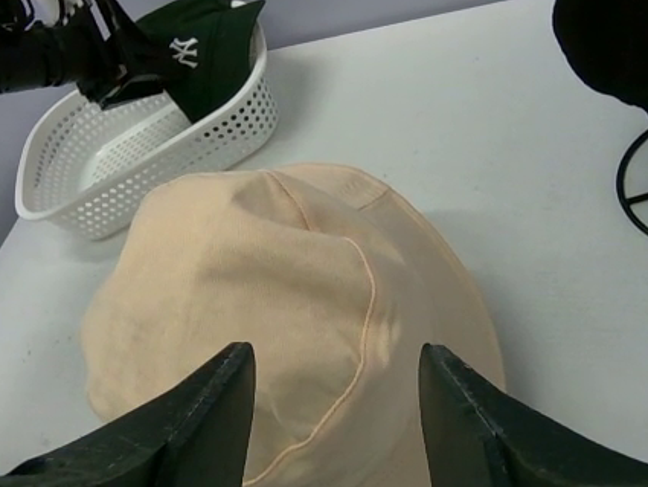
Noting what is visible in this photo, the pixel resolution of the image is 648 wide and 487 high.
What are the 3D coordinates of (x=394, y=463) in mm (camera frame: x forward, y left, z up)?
(310, -37, -116)

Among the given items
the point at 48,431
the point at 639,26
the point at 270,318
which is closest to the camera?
the point at 270,318

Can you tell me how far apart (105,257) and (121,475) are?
71.1 cm

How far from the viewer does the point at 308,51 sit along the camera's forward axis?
0.787 metres

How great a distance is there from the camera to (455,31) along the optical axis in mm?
679

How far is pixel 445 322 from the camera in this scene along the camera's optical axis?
34.6 centimetres

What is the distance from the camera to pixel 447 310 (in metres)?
0.353

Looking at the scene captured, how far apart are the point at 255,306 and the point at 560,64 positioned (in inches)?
17.94

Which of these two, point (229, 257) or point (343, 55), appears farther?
point (343, 55)

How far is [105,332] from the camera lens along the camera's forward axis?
0.277 meters

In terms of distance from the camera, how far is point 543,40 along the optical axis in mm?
607

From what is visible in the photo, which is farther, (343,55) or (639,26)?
(343,55)

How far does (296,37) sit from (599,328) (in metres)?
0.570

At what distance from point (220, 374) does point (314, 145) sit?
0.573 metres

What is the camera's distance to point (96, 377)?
280 millimetres

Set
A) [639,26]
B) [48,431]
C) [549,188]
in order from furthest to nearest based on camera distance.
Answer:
[48,431] > [549,188] > [639,26]

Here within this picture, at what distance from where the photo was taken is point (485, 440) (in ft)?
0.264

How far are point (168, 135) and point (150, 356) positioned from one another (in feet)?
1.988

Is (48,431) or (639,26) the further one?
(48,431)

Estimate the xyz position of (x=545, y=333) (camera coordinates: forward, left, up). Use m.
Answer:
(0.434, -0.162, -0.066)

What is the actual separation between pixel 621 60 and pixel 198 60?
0.490m

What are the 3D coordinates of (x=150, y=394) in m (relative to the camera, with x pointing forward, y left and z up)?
(0.261, 0.076, -0.066)

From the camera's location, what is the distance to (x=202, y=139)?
656mm
